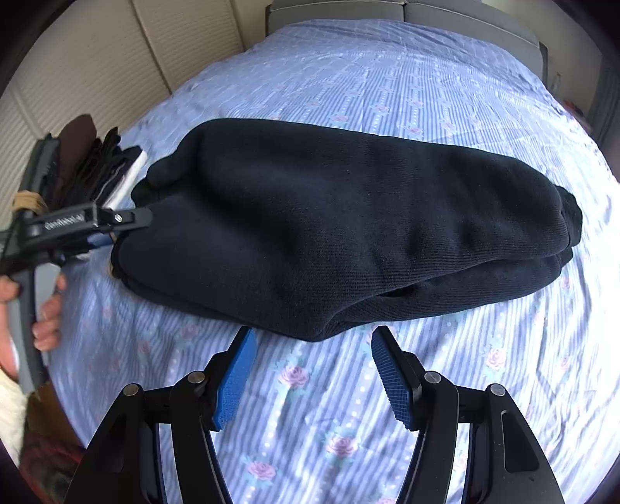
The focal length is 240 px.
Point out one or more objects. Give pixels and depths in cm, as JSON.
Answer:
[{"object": "bed sheet", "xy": [349, 427], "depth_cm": 13.9}, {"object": "dark pants", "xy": [340, 228], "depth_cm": 15.1}]

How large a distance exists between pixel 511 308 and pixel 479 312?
0.127ft

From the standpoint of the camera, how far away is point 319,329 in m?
0.144

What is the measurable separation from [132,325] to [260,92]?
1.502 feet

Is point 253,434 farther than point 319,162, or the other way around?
point 319,162

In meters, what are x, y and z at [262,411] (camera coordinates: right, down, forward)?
(-0.039, 0.108, 0.153)

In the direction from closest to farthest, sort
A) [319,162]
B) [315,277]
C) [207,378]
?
[207,378] < [315,277] < [319,162]

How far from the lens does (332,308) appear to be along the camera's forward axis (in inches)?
5.48

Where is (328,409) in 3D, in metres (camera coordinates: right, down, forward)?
(0.010, 0.100, 0.148)

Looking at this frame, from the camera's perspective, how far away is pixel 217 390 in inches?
2.64

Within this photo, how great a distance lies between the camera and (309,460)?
0.430 feet

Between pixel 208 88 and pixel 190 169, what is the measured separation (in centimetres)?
53.0

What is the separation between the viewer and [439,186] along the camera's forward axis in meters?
0.164

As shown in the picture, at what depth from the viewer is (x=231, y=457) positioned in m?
0.137

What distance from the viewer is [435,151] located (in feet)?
0.572

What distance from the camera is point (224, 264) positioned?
0.525 ft

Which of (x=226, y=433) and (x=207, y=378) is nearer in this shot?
(x=207, y=378)

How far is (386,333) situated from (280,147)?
170 mm
